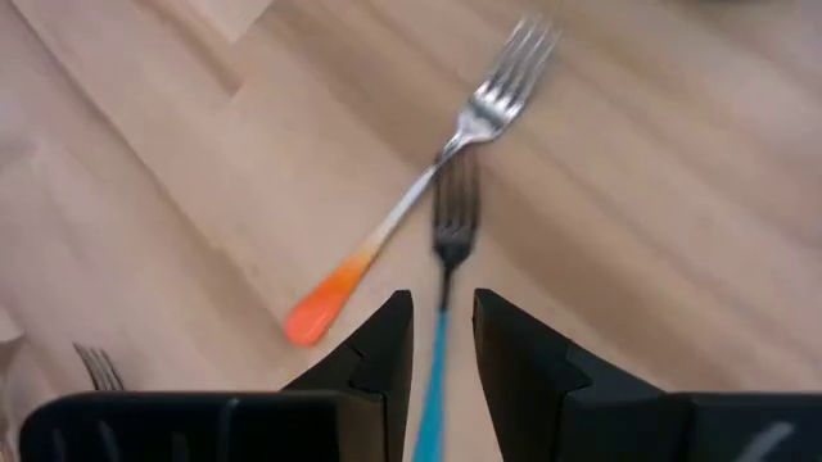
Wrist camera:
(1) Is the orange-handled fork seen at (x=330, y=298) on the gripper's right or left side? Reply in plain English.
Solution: Going by the photo, left.
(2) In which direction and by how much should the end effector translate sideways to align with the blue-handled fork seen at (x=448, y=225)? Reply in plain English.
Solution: Close to 1.0 centimeters to the right.
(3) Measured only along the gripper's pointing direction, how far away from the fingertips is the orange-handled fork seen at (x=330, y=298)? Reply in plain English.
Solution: That'd be 9.7 centimeters.
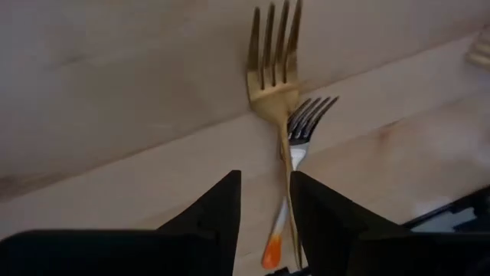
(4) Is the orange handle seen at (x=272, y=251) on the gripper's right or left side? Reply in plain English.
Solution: Going by the photo, right.
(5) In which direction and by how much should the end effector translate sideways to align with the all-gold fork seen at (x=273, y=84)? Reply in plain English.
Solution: Close to 0.3 centimeters to the right.
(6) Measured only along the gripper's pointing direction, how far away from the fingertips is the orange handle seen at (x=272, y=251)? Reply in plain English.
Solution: That'd be 7.5 centimeters.
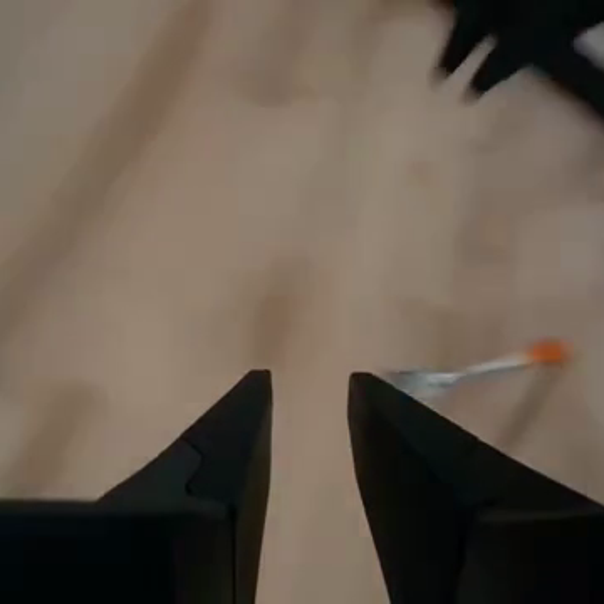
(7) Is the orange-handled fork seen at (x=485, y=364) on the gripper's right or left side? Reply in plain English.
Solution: Going by the photo, right.
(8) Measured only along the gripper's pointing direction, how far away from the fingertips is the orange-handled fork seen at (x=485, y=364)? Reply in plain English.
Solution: That'd be 26.0 centimeters.
